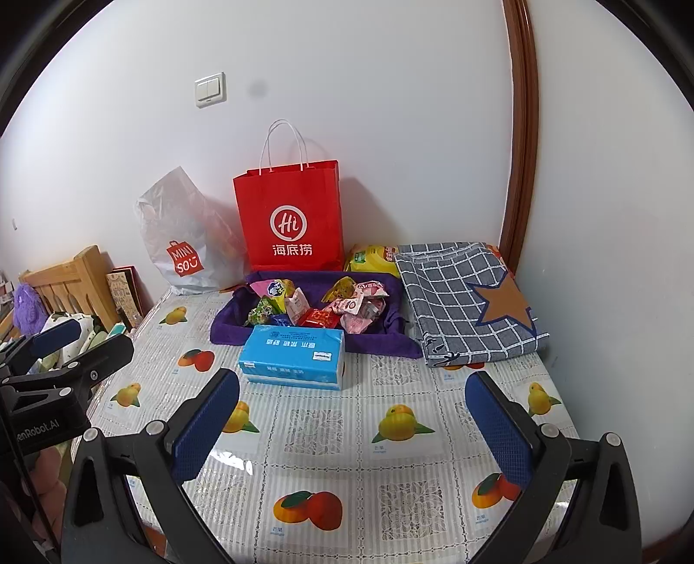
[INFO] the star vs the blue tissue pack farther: star
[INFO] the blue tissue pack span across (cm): 9
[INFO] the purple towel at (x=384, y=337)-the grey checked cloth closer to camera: purple towel
